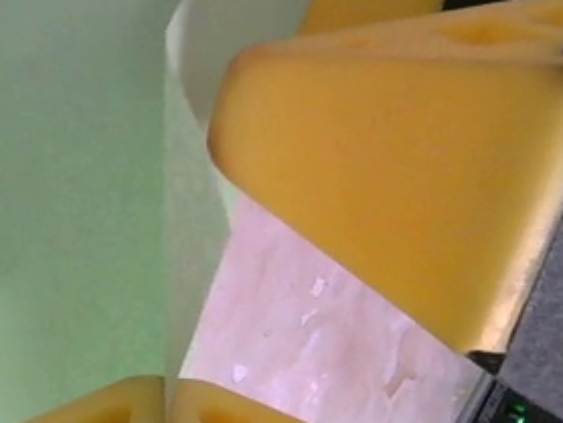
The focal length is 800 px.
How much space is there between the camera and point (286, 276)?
0.242m

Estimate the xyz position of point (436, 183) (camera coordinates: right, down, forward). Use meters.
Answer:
(0.016, -0.003, 0.087)

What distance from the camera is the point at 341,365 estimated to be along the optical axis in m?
0.287

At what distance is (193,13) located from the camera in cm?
11.8

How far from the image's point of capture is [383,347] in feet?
1.049

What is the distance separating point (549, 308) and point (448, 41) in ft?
0.102

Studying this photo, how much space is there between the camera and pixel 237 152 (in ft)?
0.310

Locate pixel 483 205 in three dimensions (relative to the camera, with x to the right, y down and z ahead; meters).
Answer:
(0.020, -0.001, 0.086)

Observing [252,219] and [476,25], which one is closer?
[476,25]

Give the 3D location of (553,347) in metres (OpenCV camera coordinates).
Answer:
(0.029, 0.015, 0.095)

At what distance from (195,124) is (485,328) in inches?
2.05

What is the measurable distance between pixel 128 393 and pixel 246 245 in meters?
0.133

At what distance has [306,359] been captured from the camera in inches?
10.35

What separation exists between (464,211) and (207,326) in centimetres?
13.0

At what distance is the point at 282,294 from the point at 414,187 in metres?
0.156

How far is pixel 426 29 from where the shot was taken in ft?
0.316

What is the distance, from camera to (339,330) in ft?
0.922

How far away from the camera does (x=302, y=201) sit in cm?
9.3

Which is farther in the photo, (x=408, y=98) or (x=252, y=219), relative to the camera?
(x=252, y=219)

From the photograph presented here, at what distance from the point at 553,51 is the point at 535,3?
22mm
